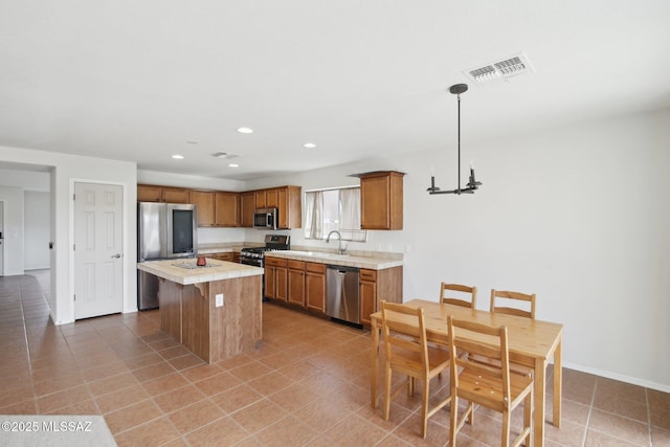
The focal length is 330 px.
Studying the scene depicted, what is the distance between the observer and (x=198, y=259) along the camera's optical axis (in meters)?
3.92

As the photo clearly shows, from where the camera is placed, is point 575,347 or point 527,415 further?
point 575,347

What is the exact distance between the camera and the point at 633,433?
90.5 inches

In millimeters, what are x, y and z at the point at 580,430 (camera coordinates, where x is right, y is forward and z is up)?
(1739, 2322, -1468)

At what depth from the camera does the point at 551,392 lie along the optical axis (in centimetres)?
288

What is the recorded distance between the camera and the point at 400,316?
2582mm

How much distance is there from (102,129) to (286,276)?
129 inches

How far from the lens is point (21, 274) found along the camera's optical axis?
8.69 meters

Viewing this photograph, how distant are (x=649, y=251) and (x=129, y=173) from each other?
21.3 ft

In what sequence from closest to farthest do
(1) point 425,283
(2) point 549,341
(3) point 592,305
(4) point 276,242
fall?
(2) point 549,341 < (3) point 592,305 < (1) point 425,283 < (4) point 276,242

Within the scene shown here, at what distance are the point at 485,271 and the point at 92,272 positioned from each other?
17.9 ft

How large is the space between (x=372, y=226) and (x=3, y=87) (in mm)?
3872

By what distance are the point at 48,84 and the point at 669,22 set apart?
3.71 metres

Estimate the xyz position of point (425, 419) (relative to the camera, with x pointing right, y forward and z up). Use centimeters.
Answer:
(61, 221, -132)

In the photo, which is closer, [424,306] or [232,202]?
[424,306]

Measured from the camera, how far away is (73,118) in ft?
10.0

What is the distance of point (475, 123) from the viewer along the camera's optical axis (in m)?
3.18

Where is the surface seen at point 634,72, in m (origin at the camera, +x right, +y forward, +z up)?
(1.97, 2.15, 0.99)

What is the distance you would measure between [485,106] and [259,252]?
449 cm

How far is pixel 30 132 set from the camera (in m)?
3.48

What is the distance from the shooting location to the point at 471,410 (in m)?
2.34

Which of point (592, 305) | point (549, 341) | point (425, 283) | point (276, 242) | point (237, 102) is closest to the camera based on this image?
point (549, 341)

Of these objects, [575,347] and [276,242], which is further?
[276,242]
